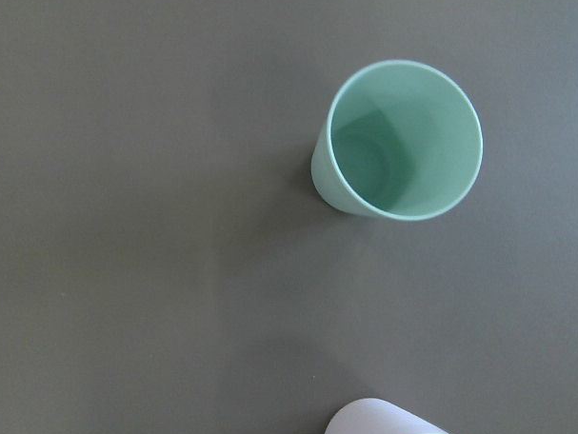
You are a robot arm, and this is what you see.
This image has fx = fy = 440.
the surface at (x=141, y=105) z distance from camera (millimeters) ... 265
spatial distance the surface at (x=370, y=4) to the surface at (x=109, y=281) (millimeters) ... 241
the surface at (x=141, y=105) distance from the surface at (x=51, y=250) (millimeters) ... 98
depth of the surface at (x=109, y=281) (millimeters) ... 254
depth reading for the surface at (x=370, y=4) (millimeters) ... 294
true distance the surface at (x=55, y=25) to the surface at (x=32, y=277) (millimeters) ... 147
